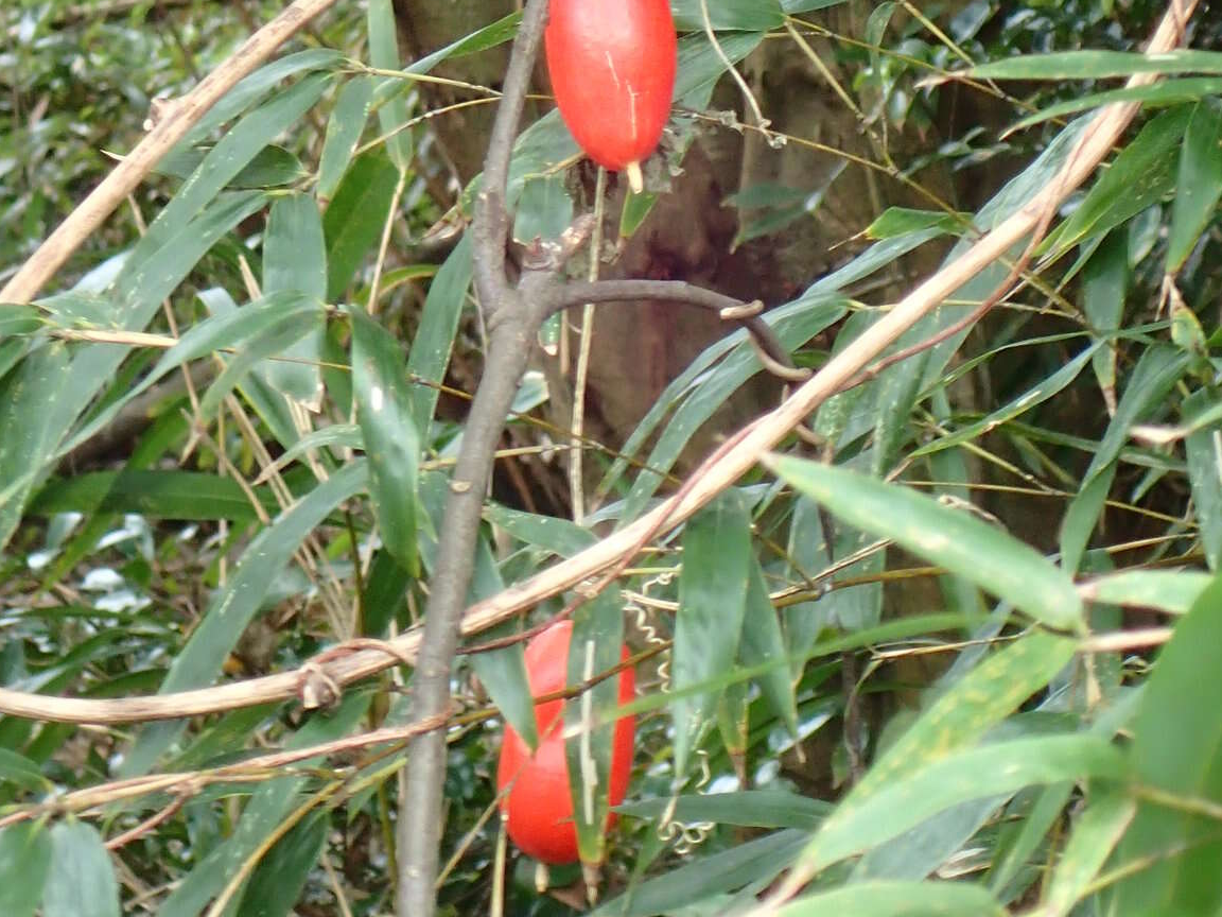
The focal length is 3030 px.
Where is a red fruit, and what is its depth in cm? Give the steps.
Location: (547, 760)
Endpoints: (541, 858), (568, 619)
Apparent size = sqrt((568 - 541)^2 + (858 - 619)^2) = 241 px
Physical size ≈ 6.8 cm
Distance = focal length * physical size / apparent size = 3030 * 6.8 / 241 = 85.5 cm
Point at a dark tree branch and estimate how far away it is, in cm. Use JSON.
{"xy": [520, 338], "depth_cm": 74.2}
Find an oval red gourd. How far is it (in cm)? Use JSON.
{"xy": [611, 47], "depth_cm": 79.6}
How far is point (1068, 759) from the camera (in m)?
0.602
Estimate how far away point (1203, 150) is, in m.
0.835
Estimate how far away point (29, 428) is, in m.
0.837
